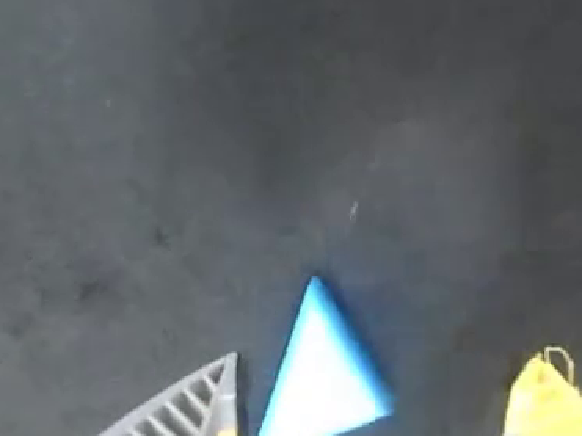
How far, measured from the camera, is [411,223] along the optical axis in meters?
0.146

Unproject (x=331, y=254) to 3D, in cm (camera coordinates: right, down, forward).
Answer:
(0.8, 0.8, 14.8)

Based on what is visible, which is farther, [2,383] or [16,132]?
[2,383]

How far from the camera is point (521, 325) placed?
0.155 meters

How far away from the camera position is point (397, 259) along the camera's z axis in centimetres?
14.9

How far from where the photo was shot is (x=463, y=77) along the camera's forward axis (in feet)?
0.443

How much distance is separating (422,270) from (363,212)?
0.018 m

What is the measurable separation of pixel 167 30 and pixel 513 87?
0.065 metres

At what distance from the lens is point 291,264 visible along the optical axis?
14.9 centimetres

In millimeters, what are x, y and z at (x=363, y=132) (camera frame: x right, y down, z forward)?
(14, -16, 139)

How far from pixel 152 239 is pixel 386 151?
1.99 inches

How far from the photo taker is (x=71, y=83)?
0.445 feet

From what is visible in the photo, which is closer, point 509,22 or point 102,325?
point 509,22

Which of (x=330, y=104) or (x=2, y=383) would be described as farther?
(x=2, y=383)

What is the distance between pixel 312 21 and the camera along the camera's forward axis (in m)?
0.132

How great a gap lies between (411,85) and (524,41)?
2.1cm

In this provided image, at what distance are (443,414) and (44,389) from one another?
9.2 cm

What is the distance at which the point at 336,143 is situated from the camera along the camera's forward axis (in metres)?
0.140

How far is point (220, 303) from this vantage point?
0.500ft

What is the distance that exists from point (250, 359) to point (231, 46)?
68 mm

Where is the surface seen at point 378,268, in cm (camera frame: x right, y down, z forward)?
(1.8, 1.1, 14.9)
